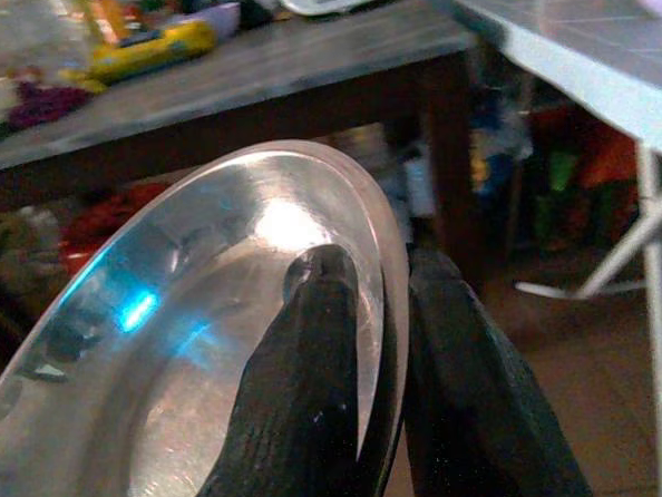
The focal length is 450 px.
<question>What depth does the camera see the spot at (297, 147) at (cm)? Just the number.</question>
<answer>14.3</answer>
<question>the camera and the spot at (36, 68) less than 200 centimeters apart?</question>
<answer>Yes</answer>
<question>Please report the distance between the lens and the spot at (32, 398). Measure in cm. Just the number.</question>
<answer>16.6</answer>
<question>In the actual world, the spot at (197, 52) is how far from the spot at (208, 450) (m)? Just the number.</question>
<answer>0.918</answer>
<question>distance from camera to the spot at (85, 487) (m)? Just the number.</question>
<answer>0.152</answer>
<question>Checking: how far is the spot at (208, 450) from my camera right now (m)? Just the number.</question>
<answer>0.141</answer>
